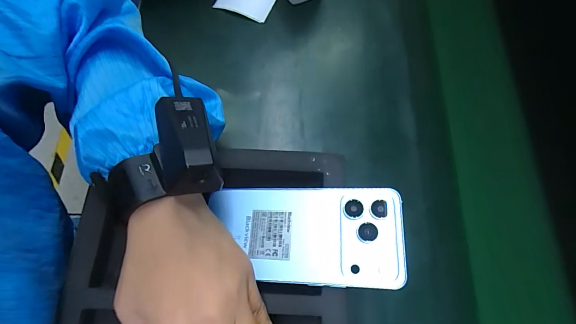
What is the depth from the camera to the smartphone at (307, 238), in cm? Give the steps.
Edges: (211, 209), (402, 211)
Real span across the line of sight ≈ 15.5 cm
Span in pixels = √((402 − 211)² + (211 − 209)²) = 191 px
Focal length ≈ 310 px
Depth = focal length × real span / span in pixels = 310 × 15.5 / 191 = 25.2 cm
